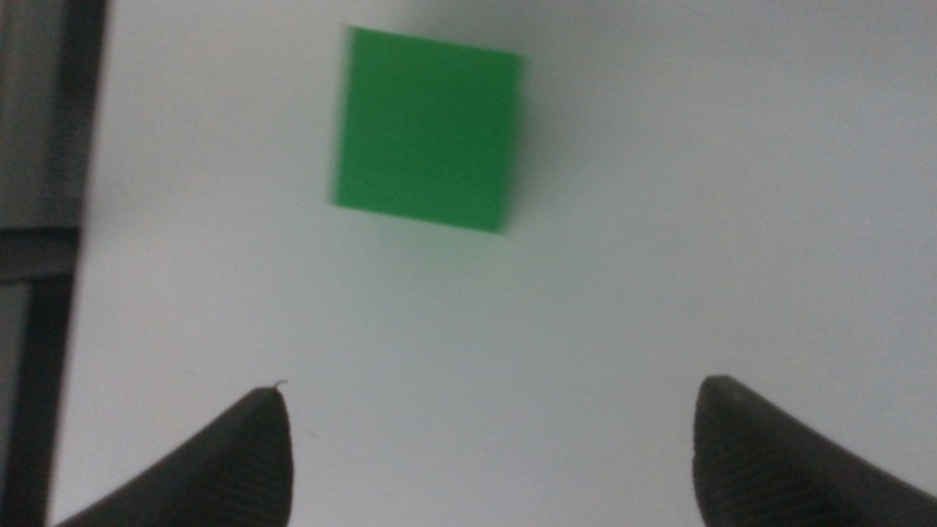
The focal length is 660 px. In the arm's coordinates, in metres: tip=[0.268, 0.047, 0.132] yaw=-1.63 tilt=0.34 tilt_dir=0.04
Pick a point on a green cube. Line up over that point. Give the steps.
Green cube: pixel (428, 129)
Spot straight below the gripper: (496, 331)
Gap right in the image: about -0.017 m
Gap up in the image: about 0.065 m
Image right, in the arm's axes = (cos(yaw), sin(yaw)) = (cos(-1.63), sin(-1.63)) = (-0.059, -0.998)
Image up, in the arm's axes = (-sin(yaw), cos(yaw)) = (0.998, -0.059)
Move = gap right * image right + gap up * image up = -0.017 * (-0.059, -0.998) + 0.065 * (0.998, -0.059) = (0.066, 0.013) m
Goal = tip + move = (0.268, 0.047) + (0.066, 0.013) = (0.334, 0.060) m
Length of the move = sqrt(0.066^2 + 0.013^2) = 0.067 m
Lined up already (within 0.02 m)? 0.067 >= 0.02, so no
